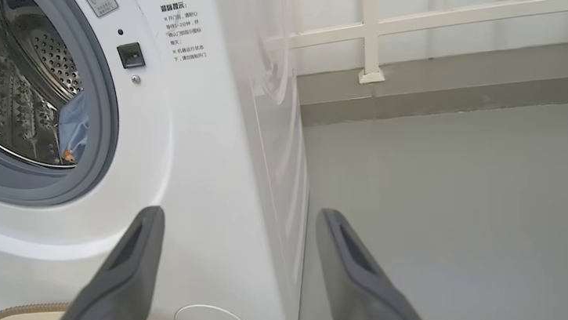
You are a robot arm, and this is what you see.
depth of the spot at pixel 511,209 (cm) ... 76.4
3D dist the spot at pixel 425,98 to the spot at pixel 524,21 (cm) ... 38.0
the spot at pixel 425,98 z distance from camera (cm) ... 107.5
